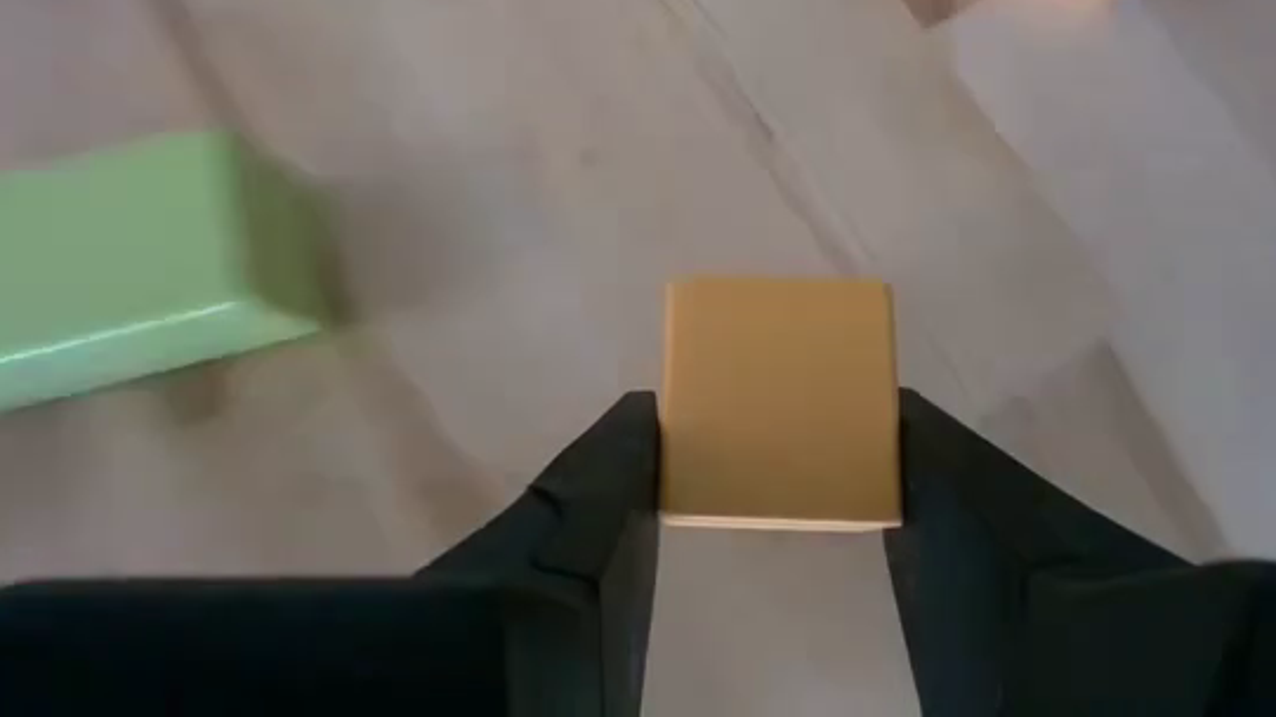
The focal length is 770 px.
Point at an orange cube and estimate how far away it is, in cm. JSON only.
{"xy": [779, 399], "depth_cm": 9.6}
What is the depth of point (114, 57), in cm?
15.1
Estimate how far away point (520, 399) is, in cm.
14.0
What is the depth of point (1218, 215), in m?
0.151
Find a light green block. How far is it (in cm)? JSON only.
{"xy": [102, 291], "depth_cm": 11.3}
